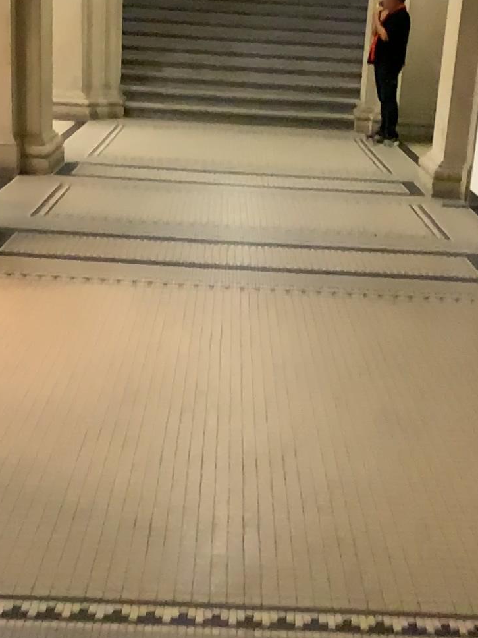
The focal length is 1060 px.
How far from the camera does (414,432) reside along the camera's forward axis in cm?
368

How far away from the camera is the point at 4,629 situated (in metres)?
2.46

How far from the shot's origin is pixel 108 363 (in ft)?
13.7

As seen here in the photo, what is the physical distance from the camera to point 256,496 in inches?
125

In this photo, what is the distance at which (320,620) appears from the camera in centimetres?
257

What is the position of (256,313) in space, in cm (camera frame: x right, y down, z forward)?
(8, -2, 486)

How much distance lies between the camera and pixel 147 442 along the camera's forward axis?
350 centimetres

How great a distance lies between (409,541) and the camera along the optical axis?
2.96 meters

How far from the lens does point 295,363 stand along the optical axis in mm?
4282

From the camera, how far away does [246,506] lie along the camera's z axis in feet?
10.2
